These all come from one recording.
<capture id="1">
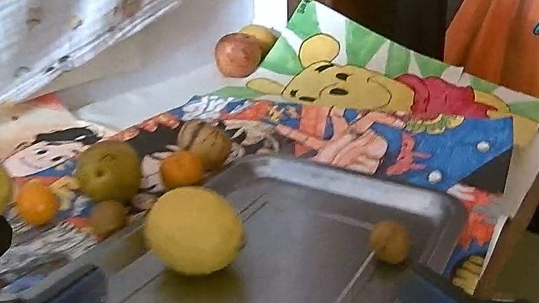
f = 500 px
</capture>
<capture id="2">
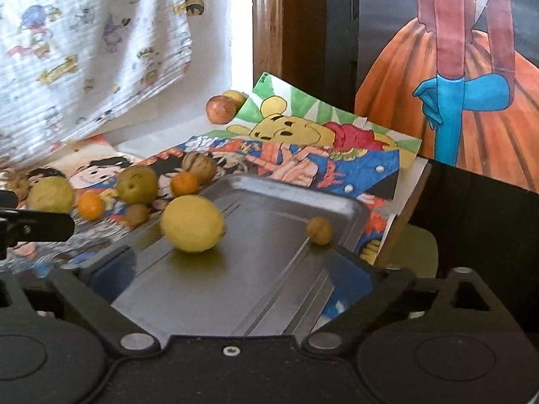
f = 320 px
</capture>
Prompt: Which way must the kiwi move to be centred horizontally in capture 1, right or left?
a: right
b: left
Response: a: right

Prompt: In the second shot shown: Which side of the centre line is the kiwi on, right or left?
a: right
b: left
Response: b: left

